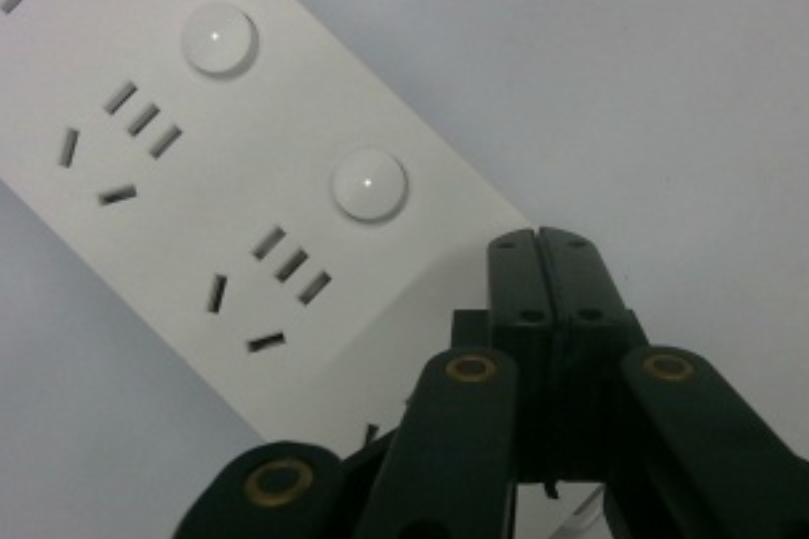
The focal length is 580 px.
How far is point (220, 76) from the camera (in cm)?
11.8
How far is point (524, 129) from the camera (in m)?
0.15
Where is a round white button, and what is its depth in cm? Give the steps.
Position in the image: (220, 33)
Opposite edges: (182, 40), (257, 40)
Size in pixels = 257 − 182 = 75 px
True size ≈ 1.5 cm
Depth = focal length × true size / size in pixels = 580 × 1.5 / 75 = 11.6 cm
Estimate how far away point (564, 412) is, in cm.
8.3
